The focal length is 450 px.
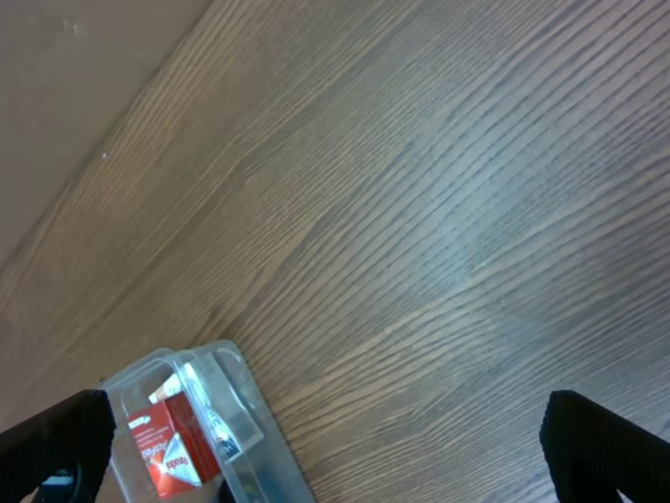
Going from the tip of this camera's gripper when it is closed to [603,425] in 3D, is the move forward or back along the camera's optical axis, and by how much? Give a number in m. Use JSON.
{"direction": "back", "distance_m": 0.019}

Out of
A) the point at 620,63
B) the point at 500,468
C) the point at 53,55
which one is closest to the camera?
the point at 620,63

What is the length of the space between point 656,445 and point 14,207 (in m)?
0.669

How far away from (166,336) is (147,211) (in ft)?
0.479

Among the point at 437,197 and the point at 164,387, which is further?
the point at 164,387

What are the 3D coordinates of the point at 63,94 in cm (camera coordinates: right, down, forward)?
(-28.4, -16.4, 46.0)

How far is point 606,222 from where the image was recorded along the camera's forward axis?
1.113ft

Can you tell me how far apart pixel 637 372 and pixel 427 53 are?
0.973ft

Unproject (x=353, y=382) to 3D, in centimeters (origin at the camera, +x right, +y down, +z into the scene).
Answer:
(1.8, 12.4, 43.0)

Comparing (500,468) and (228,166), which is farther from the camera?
(228,166)

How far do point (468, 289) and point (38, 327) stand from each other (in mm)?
579

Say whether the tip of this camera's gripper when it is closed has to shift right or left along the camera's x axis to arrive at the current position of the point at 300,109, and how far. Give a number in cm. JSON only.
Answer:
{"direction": "left", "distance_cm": 3.0}

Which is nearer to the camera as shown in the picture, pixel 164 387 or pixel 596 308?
pixel 596 308

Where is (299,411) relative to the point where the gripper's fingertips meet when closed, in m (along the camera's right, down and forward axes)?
(-0.033, 0.127, 0.362)

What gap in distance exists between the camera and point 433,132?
0.384 metres

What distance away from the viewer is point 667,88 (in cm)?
31.8

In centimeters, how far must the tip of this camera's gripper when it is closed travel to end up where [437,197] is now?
31.6

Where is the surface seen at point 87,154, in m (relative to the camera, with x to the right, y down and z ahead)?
(-0.306, -0.120, 0.546)

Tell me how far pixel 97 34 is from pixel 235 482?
0.440 m

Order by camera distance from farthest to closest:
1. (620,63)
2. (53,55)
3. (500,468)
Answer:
(53,55), (500,468), (620,63)

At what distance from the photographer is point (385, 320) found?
0.413 meters

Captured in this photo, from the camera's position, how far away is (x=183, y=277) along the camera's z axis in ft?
1.650

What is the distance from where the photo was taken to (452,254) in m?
0.385

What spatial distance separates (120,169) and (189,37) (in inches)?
6.84

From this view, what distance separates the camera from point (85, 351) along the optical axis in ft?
1.903

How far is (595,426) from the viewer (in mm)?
78

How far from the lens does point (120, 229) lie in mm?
537
